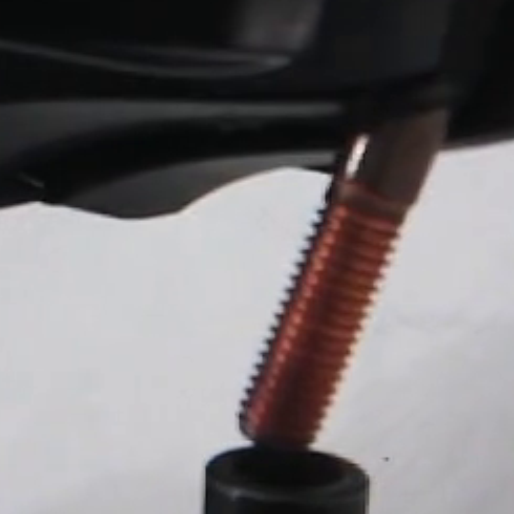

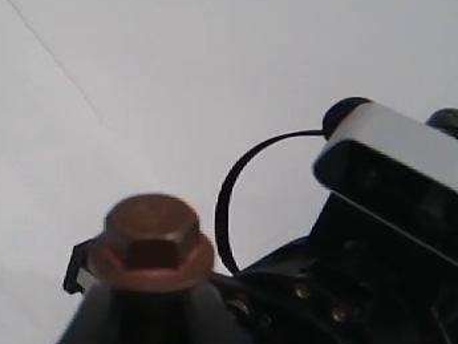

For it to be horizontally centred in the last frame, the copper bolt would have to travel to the right.
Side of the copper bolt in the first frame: right.
